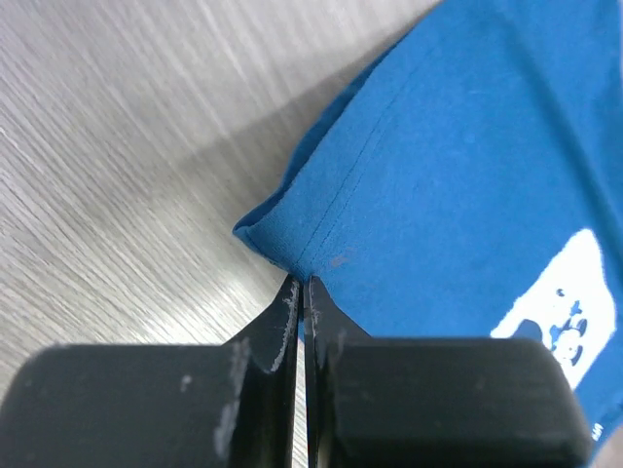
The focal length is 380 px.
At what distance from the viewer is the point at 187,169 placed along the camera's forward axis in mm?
193

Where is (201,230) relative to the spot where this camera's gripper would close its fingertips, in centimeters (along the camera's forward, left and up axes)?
(5.3, 5.5, 2.1)

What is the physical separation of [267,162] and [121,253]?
0.290 ft

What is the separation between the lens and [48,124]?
162 mm

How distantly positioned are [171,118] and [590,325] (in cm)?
49.3

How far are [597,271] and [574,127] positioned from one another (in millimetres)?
182

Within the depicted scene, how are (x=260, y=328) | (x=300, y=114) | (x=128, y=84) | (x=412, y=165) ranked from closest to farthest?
(x=260, y=328) → (x=128, y=84) → (x=300, y=114) → (x=412, y=165)

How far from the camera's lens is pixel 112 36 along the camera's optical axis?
0.548 ft

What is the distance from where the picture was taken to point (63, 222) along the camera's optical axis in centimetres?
17.2

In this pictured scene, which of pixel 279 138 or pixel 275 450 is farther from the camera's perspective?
pixel 279 138

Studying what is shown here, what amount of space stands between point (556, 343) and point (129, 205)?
437 millimetres

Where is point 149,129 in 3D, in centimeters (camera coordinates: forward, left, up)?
(18.1, 7.8, 5.1)

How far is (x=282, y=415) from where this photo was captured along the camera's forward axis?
53 millimetres

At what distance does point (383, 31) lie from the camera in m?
0.233

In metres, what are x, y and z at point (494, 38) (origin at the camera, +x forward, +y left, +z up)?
(0.277, -0.134, 0.145)

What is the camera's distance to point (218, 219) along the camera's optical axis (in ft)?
0.675

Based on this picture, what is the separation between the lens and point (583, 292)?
0.417 meters

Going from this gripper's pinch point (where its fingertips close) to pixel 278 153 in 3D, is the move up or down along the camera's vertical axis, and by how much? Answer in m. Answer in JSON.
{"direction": "up", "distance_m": 0.065}

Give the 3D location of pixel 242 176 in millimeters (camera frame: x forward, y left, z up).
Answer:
(208, 38, 32)

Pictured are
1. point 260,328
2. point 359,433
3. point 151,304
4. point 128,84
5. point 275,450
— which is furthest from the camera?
point 151,304

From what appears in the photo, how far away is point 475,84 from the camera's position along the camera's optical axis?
278mm

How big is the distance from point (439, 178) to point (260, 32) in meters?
0.158

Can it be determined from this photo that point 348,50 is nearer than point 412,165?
Yes

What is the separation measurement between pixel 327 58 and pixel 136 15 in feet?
0.329

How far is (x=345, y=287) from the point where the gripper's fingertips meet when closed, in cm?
11.2

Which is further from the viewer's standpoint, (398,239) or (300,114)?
(398,239)

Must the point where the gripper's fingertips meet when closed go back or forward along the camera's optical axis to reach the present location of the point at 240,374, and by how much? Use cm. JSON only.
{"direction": "back", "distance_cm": 11.5}
